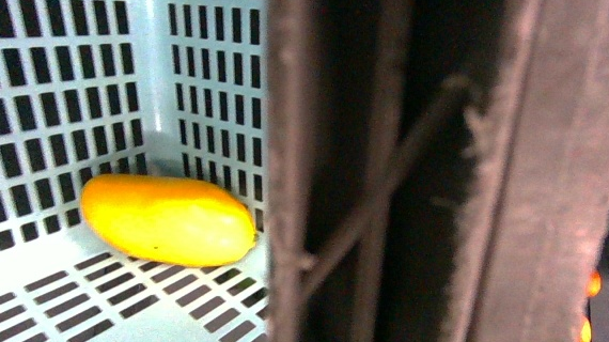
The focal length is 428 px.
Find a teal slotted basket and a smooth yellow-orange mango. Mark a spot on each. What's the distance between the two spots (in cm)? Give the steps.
Teal slotted basket: at (64, 38), depth ≈ 25.4 cm
Smooth yellow-orange mango: at (166, 220), depth ≈ 26.8 cm
Gap across the image ≈ 12.4 cm
Depth gap = 26.8 - 25.4 = 1.4 cm
Total distance = √(gap across the image² + depth gap²) = √(12.4² + 1.4²) = 12.5 cm
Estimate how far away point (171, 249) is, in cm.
27.2
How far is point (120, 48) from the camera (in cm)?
28.1
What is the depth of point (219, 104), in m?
0.285
